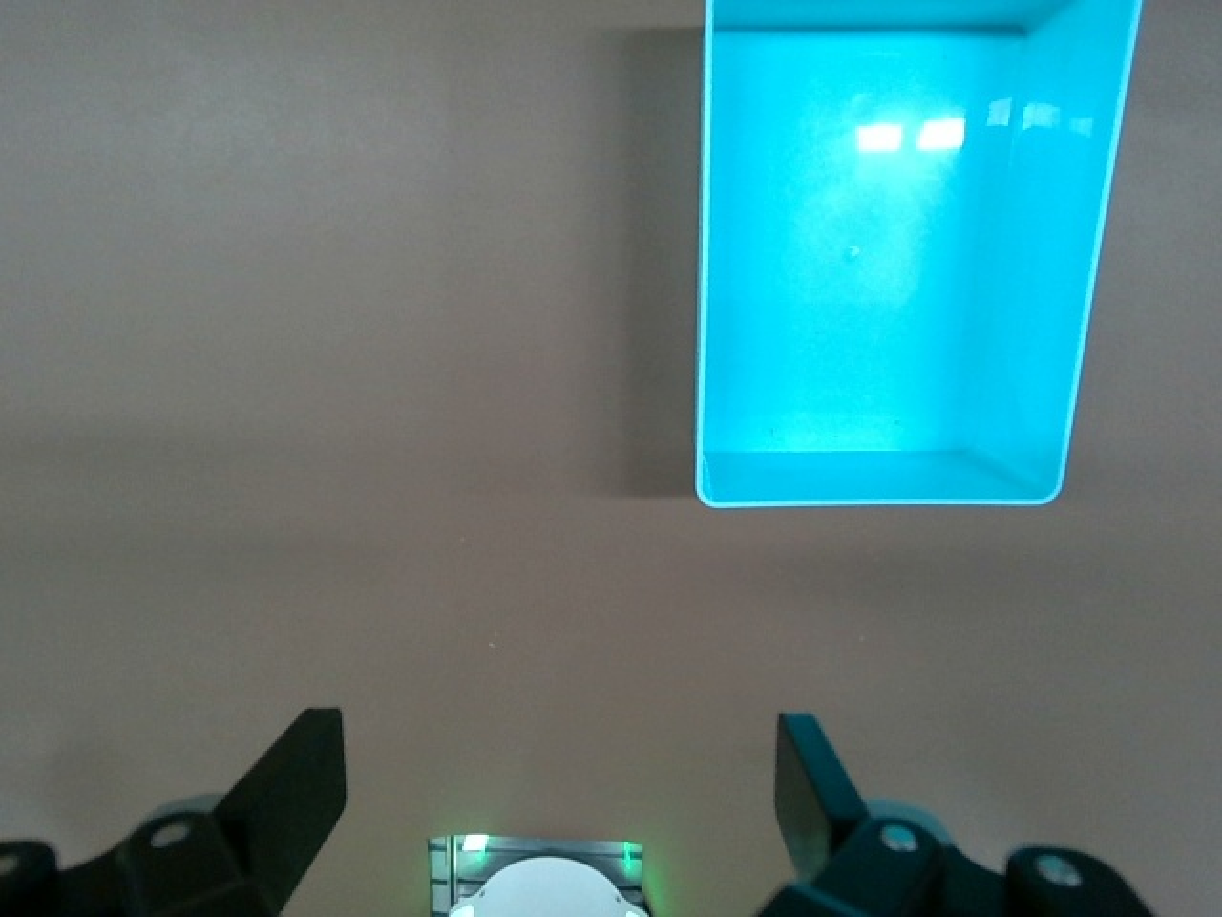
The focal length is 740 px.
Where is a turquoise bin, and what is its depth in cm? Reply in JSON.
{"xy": [909, 153], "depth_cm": 52.2}
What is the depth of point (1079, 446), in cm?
58.0
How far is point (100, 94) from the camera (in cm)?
50.5
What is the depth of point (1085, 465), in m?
0.584
